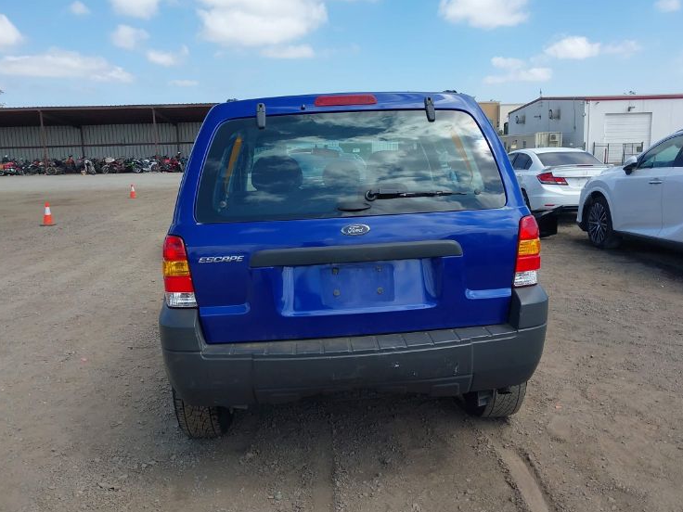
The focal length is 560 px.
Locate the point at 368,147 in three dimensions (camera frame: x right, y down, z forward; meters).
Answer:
(0.14, -0.54, 2.80)

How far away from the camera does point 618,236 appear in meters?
7.70

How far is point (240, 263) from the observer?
2575 mm

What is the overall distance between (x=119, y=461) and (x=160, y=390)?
923 millimetres

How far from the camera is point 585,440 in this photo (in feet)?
10.2

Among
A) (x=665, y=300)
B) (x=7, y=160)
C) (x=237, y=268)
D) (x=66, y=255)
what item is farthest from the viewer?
(x=7, y=160)

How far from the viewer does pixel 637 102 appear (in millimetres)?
29456

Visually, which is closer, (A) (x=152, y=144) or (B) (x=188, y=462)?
(B) (x=188, y=462)

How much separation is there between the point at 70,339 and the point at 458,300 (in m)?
3.95

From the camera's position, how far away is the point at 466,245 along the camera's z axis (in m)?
2.65

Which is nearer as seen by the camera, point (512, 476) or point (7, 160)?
point (512, 476)

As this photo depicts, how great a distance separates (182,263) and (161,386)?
1804 mm

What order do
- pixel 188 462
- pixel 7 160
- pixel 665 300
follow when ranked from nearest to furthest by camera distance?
pixel 188 462, pixel 665 300, pixel 7 160

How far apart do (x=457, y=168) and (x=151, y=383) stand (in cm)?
274

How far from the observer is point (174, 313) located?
2.66 m

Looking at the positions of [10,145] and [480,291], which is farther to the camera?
[10,145]

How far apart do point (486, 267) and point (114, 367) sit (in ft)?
10.3

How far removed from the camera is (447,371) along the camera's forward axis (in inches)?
103

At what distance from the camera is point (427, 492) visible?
2711 mm

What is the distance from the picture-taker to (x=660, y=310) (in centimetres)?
531

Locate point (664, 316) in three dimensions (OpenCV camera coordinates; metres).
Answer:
(3.00, 0.56, 5.11)

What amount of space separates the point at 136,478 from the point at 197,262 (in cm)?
126

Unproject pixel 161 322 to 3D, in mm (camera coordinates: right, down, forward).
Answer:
(-853, 315, 2680)
